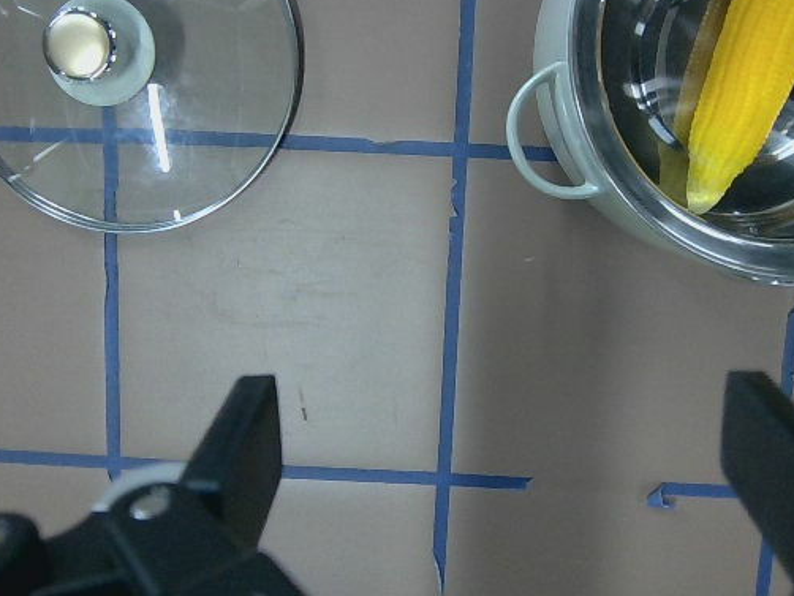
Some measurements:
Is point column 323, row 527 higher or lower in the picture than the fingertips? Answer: Lower
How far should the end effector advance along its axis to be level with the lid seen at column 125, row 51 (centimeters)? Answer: 30.9 centimeters
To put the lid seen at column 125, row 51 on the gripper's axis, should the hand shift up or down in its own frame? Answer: Up
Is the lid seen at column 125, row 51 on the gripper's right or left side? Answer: Left
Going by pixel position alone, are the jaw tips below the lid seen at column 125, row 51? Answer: Yes
